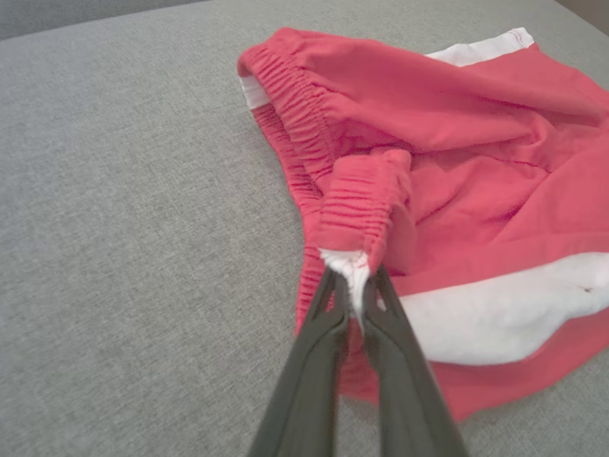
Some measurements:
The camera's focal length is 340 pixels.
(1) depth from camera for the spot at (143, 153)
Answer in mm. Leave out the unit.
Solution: 177
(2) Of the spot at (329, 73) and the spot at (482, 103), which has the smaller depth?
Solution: spot at (329, 73)
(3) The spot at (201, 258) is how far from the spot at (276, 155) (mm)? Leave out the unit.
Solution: 68
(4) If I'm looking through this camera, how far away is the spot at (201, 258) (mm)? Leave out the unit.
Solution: 150
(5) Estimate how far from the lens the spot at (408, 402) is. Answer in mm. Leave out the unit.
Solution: 58
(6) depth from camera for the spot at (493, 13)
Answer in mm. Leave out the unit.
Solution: 345
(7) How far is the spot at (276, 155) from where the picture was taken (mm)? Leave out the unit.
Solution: 183
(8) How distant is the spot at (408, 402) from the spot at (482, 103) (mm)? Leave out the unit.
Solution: 187
